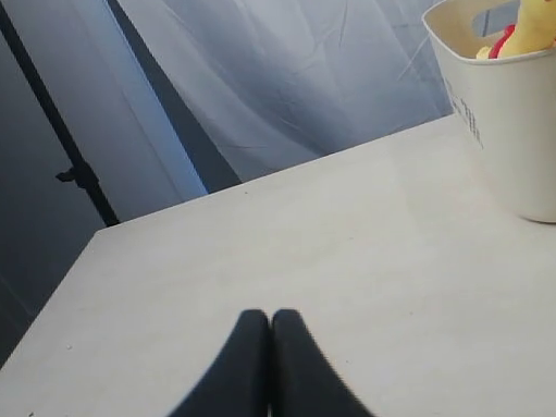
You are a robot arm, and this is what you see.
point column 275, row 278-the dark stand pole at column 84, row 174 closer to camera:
point column 275, row 278
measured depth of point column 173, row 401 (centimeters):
41
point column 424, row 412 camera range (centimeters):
32
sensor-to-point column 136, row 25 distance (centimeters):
86
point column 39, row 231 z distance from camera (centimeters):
115
